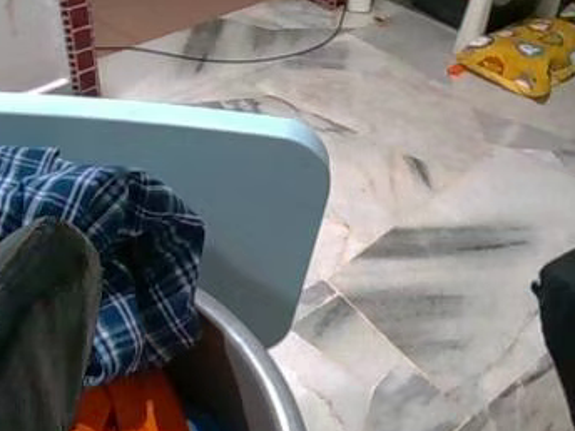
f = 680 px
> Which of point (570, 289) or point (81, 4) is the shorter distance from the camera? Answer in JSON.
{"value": "point (570, 289)"}
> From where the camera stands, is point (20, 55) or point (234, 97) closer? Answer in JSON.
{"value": "point (20, 55)"}
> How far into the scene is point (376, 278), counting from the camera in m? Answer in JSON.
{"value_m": 1.21}
